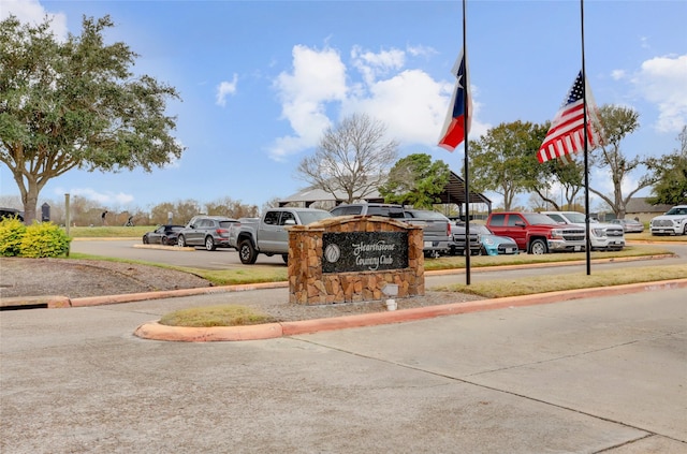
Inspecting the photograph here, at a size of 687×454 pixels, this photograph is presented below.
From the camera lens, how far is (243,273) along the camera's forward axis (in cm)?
1532

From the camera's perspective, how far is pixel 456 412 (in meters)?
4.81

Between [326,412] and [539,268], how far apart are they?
16.3m

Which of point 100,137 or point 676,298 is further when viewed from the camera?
point 100,137

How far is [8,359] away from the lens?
677cm

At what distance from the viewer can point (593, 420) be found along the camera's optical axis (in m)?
4.69

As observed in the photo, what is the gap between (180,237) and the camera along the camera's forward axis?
103 feet

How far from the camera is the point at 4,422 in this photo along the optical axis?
4.55 meters

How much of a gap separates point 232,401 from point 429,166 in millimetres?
52438

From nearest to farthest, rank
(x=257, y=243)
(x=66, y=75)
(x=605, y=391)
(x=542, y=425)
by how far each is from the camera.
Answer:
(x=542, y=425)
(x=605, y=391)
(x=257, y=243)
(x=66, y=75)

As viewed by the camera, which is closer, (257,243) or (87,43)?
(257,243)

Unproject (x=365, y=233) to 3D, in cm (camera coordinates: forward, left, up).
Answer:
(1048, -38, -11)

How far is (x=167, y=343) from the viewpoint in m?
7.65

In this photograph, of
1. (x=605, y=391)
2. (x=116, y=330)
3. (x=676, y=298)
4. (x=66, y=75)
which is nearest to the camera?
(x=605, y=391)

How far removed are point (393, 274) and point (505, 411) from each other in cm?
587

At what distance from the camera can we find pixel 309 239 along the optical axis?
32.0ft

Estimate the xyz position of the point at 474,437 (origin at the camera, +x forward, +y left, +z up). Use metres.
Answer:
(4.25, -0.92, -1.47)

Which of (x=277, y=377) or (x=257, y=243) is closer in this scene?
(x=277, y=377)

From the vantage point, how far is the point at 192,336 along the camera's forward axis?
784 cm

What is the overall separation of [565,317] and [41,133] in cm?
2609

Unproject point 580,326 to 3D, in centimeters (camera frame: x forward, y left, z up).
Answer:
(898, -349, -147)

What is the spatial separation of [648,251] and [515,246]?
244 inches

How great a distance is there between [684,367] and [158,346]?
600cm
